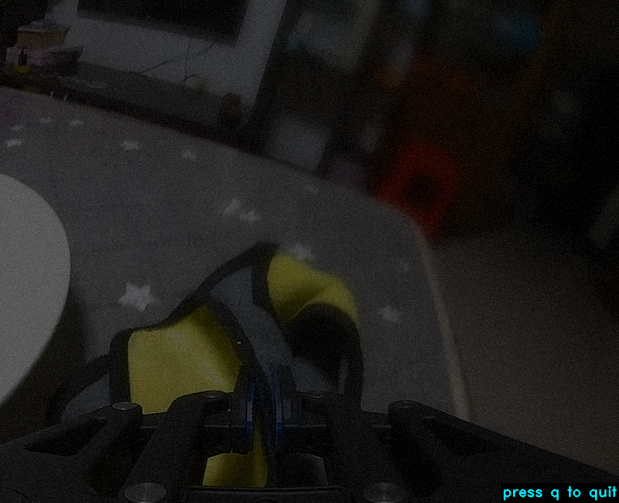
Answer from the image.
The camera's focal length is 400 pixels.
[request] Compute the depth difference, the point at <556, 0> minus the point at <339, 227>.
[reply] 1.3 metres
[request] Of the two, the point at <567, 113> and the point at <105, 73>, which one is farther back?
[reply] the point at <567, 113>
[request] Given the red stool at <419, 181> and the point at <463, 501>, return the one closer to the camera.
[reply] the point at <463, 501>
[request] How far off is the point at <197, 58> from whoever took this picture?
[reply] 2.1 metres
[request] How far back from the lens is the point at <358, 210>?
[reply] 0.5 metres
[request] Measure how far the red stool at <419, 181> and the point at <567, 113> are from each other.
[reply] 2.8 metres
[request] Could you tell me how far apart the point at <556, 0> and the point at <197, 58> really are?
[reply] 2.1 metres
